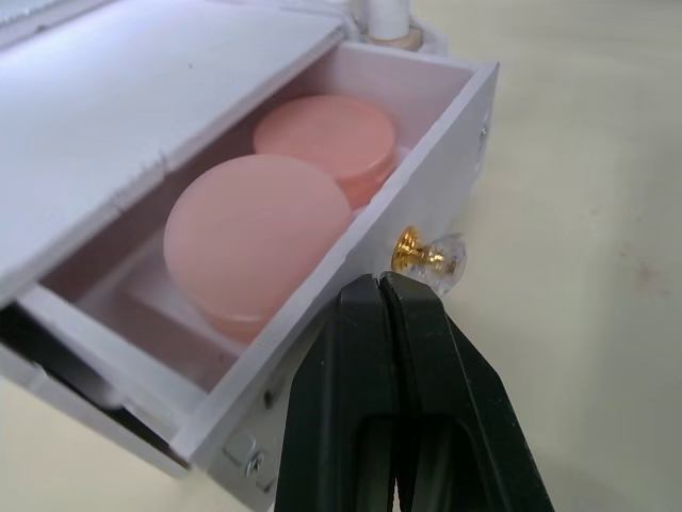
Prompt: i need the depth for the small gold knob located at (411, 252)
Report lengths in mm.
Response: Approx. 106 mm

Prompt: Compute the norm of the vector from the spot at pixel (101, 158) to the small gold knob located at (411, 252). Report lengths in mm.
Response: Approx. 84 mm

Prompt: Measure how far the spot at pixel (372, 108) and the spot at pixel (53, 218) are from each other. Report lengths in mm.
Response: Approx. 113 mm

